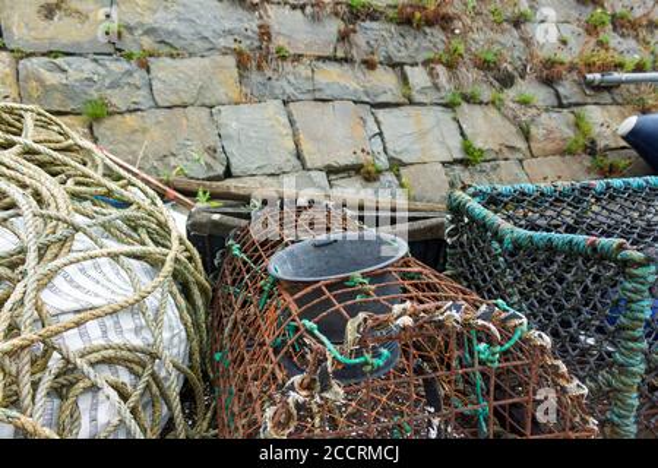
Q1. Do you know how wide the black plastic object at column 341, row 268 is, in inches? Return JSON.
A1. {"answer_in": 10.1}

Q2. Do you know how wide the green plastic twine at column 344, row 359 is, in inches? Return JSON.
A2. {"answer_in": 0.4}

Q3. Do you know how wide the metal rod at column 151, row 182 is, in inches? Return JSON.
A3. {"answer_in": 0.9}

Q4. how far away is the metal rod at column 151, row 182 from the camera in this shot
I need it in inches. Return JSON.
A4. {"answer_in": 78.3}

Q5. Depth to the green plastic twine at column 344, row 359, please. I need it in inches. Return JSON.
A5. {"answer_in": 44.6}

